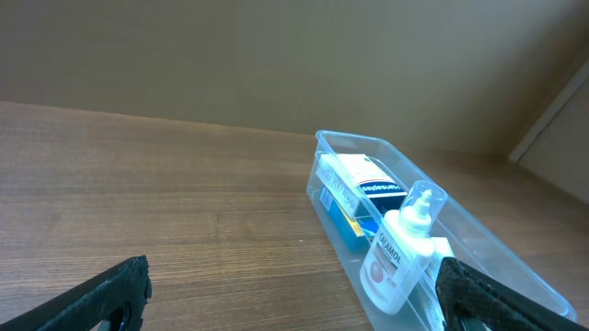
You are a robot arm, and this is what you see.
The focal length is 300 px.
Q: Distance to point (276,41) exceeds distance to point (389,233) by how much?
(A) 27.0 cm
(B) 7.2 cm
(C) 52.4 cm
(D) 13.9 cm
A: A
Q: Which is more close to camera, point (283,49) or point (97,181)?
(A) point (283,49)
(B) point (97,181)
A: B
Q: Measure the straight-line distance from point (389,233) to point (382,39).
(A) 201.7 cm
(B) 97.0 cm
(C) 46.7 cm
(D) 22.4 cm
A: C
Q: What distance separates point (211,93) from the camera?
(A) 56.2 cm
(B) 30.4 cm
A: A
